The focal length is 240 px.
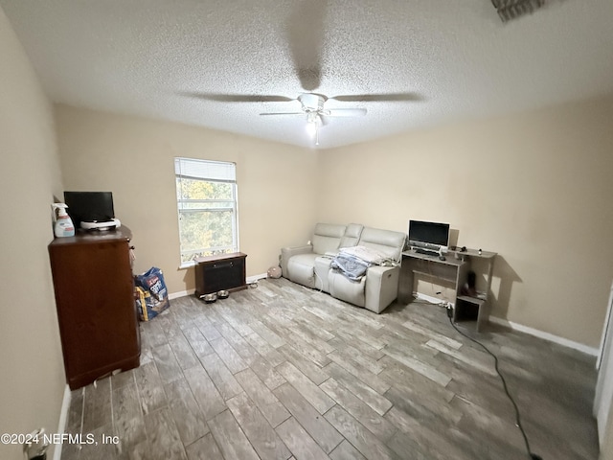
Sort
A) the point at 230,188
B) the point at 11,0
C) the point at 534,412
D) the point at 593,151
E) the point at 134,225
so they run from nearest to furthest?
1. the point at 11,0
2. the point at 534,412
3. the point at 593,151
4. the point at 134,225
5. the point at 230,188

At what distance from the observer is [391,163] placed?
3.79 m

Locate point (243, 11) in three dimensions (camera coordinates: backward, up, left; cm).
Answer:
(-125, 115, 33)

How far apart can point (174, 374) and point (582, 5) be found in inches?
136

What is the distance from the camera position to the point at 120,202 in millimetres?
2906

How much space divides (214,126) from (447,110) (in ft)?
9.67

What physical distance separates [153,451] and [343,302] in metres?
2.50

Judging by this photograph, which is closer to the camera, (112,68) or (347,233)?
(112,68)

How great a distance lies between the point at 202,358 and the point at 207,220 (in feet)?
6.95

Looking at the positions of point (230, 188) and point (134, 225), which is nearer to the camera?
point (134, 225)

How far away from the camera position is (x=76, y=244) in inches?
68.6

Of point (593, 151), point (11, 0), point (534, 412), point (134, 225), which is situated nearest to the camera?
point (11, 0)

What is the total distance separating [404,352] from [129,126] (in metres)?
4.00

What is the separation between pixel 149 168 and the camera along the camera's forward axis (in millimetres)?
3078

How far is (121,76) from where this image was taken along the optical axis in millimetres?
1932

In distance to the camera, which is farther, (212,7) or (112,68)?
(112,68)

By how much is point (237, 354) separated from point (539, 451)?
2211mm

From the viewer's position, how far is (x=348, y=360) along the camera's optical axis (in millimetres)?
2186

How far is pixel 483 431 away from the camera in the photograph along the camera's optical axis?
4.99 ft

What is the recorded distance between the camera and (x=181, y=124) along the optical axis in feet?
10.6

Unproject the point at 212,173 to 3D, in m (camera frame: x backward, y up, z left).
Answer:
(-3.64, 0.86, 1.45)

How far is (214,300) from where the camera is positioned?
131 inches

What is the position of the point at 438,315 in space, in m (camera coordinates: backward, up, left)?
(-3.04, -1.10, -1.69)
